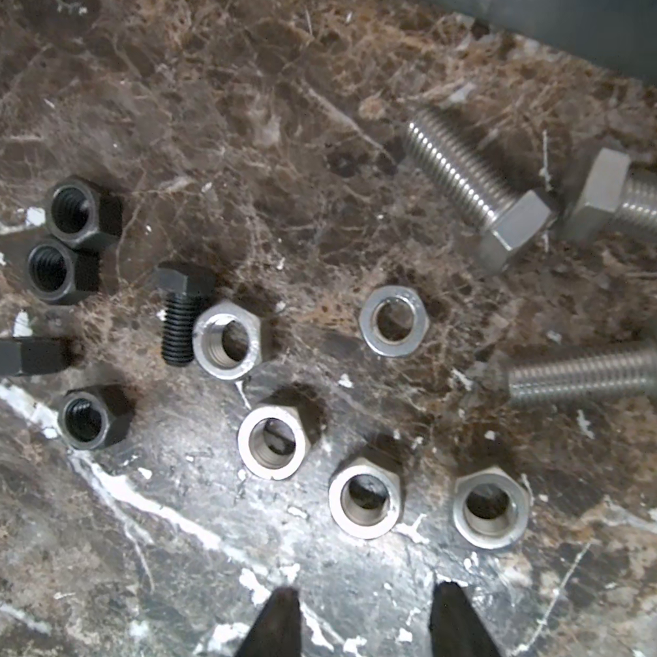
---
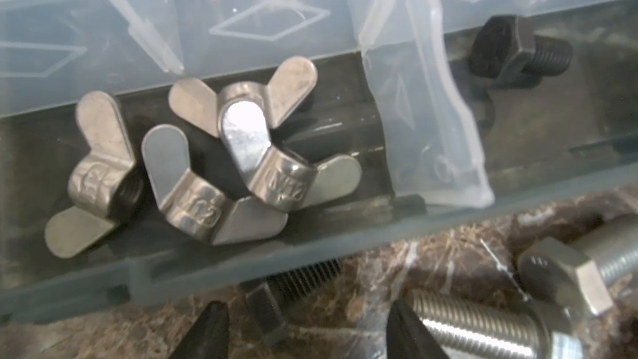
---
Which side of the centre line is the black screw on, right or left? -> right
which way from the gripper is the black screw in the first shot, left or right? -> left
